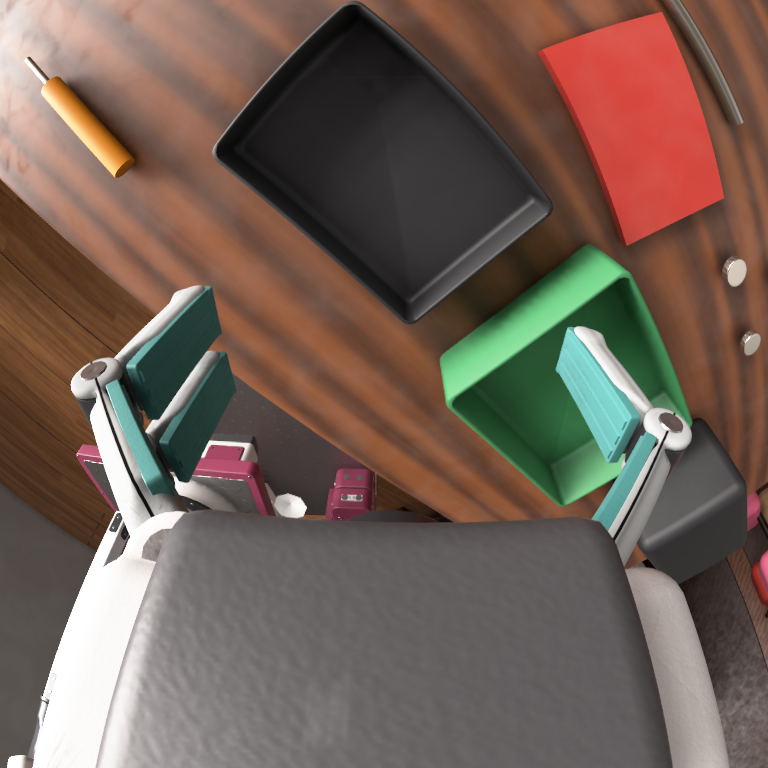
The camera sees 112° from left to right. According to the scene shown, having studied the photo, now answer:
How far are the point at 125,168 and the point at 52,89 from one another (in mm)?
104

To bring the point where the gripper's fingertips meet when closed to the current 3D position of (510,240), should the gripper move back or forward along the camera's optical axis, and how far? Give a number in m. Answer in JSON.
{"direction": "forward", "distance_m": 0.099}

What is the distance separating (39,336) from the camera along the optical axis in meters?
1.219

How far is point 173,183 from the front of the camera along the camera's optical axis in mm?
237

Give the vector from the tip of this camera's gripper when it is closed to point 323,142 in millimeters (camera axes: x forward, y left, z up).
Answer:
(90, 43, 144)

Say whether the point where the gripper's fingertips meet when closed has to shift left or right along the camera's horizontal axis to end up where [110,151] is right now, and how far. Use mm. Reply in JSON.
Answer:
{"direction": "left", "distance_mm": 202}

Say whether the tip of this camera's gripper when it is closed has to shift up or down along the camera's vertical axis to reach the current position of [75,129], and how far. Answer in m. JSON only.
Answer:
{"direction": "up", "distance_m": 0.176}

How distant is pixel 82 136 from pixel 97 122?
0.050 feet

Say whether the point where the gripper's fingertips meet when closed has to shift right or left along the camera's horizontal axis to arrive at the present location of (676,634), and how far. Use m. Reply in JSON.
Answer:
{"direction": "right", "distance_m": 0.031}

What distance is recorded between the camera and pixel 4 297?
109.6 centimetres

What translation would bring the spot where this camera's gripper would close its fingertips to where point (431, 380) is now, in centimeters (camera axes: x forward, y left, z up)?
(21.0, -3.8, -1.1)

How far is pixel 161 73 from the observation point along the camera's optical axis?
184mm

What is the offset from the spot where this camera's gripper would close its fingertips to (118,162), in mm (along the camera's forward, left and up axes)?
(74, 195, 146)

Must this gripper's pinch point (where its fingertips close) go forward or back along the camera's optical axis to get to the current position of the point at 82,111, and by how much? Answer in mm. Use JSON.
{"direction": "forward", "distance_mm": 48}

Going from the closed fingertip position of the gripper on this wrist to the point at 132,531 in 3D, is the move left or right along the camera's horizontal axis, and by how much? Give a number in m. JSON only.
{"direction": "left", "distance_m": 0.044}

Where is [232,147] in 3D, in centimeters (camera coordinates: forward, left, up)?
(21.8, 10.2, 15.9)

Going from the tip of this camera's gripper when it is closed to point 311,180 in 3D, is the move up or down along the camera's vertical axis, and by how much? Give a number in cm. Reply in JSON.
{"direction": "up", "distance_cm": 12.3}

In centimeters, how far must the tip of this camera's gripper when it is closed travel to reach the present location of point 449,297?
17.6

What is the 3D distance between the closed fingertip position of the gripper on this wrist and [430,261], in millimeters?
161

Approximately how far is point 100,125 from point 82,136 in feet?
0.053
